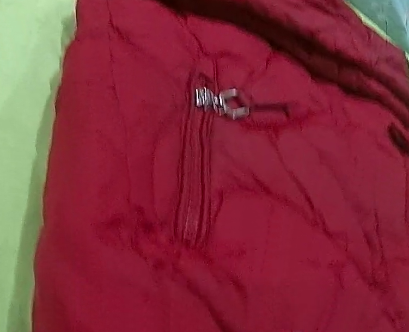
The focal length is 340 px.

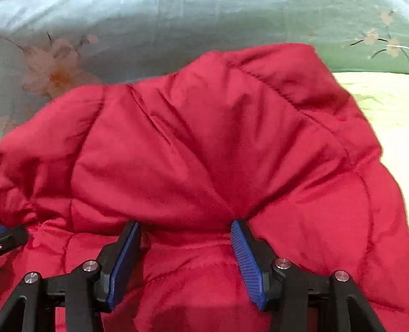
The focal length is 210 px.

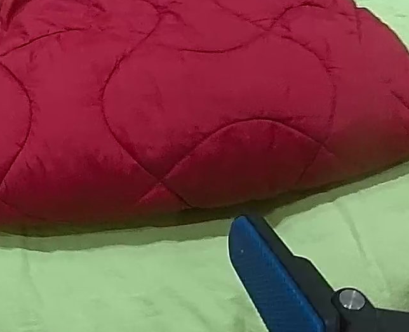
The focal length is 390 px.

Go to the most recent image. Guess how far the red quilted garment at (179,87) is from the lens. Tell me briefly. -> 315 mm from the camera.
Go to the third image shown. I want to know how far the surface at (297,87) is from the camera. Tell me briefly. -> 330 mm or so.
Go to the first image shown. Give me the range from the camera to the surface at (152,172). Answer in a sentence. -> The camera is 143 mm from the surface at (152,172).
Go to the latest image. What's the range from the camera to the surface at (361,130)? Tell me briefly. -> Close to 338 mm.
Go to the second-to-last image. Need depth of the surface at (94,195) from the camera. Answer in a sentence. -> The surface at (94,195) sits about 107 mm away.
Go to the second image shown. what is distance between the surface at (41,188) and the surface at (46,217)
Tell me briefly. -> ~23 mm
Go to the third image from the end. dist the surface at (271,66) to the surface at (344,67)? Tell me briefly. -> About 127 mm apart.
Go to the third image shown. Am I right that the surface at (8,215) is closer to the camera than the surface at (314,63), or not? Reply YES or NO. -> YES
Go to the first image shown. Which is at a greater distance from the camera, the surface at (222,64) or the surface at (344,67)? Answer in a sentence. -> That's the surface at (344,67).
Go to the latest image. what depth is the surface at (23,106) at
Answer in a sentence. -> The surface at (23,106) sits about 295 mm away.
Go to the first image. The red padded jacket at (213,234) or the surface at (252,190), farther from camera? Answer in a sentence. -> The surface at (252,190) is further away.
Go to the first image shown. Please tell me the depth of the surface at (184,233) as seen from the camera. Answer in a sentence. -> Its depth is about 134 mm.
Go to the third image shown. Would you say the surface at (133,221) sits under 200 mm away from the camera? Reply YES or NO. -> NO
